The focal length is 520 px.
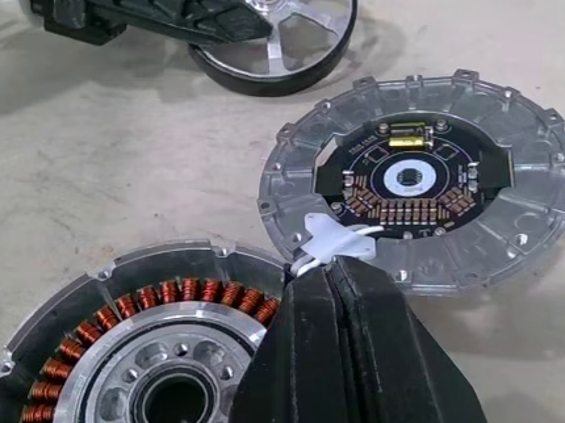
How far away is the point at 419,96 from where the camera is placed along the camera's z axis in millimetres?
181

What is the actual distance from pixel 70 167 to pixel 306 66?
4.45 inches

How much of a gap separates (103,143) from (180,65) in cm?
6.3

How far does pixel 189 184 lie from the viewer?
21.2 centimetres

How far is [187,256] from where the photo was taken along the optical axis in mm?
152

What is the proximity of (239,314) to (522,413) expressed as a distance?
8.3 centimetres

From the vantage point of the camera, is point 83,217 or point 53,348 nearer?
point 53,348

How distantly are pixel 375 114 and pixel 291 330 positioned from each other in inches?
4.94

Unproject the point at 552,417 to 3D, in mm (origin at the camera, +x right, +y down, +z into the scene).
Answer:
(74, 57, 138)

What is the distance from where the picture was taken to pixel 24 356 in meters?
0.135

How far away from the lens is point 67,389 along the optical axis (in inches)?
5.04

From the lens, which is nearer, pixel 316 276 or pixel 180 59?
pixel 316 276

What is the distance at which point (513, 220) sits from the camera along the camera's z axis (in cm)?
14.1

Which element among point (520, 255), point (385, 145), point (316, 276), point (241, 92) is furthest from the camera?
point (241, 92)

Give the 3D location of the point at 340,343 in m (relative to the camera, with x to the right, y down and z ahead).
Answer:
(0.008, 0.018, 0.070)

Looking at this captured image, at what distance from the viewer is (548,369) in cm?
14.7

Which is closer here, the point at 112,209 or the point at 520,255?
the point at 520,255

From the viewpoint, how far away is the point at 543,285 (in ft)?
0.547

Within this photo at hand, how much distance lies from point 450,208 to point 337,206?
0.110 ft

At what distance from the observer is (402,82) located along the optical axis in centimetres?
18.6

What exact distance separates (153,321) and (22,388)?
0.124 feet

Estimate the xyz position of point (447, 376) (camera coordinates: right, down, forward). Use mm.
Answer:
(21, 21, 65)

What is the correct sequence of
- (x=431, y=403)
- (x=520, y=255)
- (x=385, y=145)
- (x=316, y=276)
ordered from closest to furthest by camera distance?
(x=431, y=403) < (x=316, y=276) < (x=520, y=255) < (x=385, y=145)
